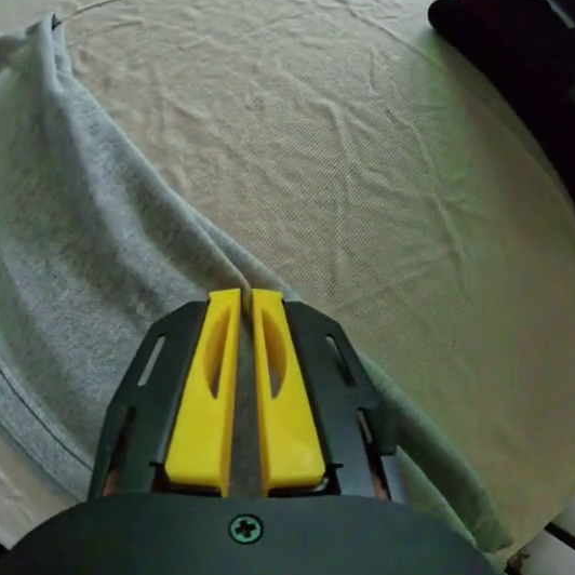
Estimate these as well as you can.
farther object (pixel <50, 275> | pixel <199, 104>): Pixel <199, 104>
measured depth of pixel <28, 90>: 180 mm
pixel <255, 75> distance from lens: 224 mm
